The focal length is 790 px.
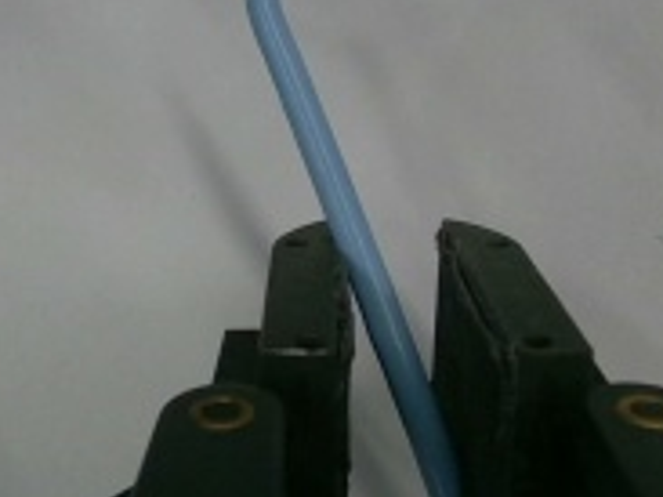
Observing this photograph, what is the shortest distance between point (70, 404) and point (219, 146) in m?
0.046

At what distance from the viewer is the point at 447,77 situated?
134 mm

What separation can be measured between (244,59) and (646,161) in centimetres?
6.9

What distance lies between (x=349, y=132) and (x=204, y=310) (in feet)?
0.123

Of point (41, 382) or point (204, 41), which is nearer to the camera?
point (41, 382)

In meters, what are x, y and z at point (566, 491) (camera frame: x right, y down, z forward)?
(0.022, 0.023, 0.074)

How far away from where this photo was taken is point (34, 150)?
125 mm

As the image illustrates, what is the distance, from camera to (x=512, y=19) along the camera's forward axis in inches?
5.46

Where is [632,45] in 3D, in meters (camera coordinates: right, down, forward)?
(0.053, -0.036, 0.138)

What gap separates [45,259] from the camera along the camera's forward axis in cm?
11.9

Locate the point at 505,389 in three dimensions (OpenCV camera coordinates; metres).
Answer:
(0.016, 0.013, 0.073)

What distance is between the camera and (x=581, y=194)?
12.8 cm

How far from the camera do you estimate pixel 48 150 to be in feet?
0.410

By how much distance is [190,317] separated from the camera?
117mm

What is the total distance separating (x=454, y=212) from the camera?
0.126 meters

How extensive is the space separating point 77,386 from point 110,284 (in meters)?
0.016

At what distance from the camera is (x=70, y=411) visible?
111 mm

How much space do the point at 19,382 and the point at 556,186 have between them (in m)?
0.088

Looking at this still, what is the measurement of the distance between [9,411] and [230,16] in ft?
0.242
